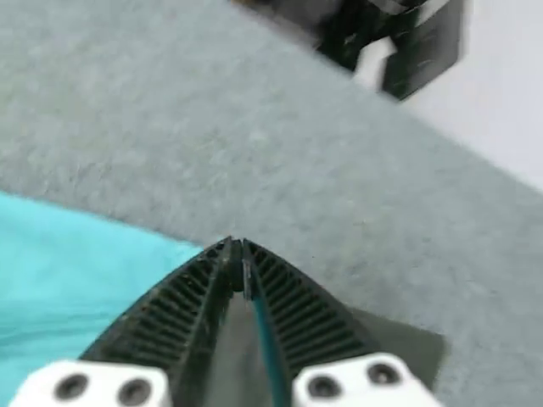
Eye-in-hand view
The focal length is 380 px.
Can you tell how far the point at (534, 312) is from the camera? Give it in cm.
In this image, the depth of the point at (534, 312) is roughly 37.6 centimetres.
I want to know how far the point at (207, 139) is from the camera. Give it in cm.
The camera sees the point at (207, 139) at a depth of 32.1 centimetres.
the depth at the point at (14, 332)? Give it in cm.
Looking through the camera, the point at (14, 332) is about 24.2 centimetres away.
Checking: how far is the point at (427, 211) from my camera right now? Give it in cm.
The point at (427, 211) lies at roughly 36.9 centimetres from the camera.
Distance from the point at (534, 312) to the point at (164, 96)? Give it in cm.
Measured in 3D, the distance from the point at (164, 96) to the point at (534, 312) is 40.1 centimetres.
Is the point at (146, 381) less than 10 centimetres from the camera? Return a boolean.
true
